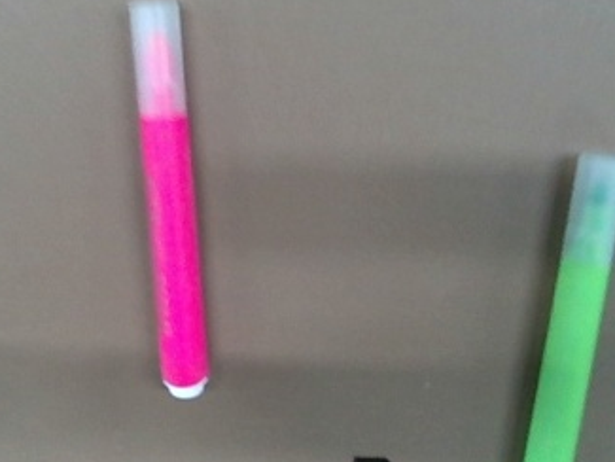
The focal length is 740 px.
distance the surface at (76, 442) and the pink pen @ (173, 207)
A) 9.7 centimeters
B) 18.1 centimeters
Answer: A)
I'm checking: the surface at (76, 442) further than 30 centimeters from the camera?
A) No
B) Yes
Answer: A)
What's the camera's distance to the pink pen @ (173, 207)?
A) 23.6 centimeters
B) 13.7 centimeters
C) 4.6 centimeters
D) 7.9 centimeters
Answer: A)
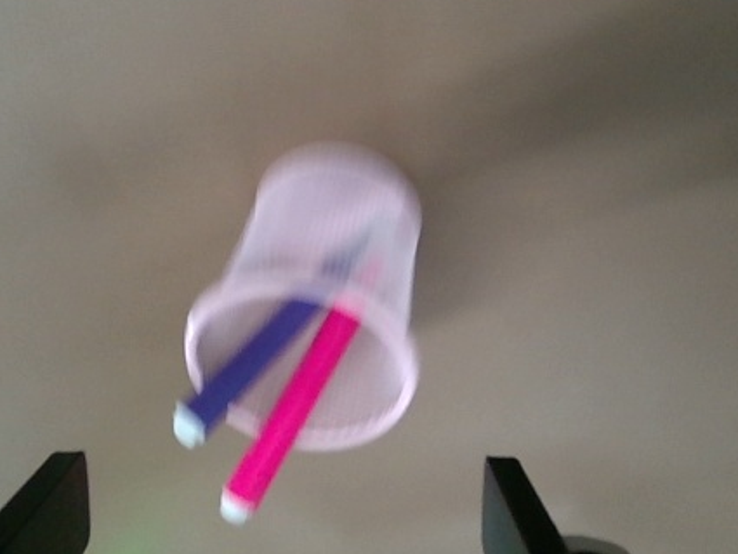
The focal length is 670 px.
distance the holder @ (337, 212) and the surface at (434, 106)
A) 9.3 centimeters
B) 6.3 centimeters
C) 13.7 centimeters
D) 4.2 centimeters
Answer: B)
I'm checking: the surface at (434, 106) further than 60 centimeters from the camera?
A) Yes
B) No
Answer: B)
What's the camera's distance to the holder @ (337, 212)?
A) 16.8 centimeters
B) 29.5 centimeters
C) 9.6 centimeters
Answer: B)
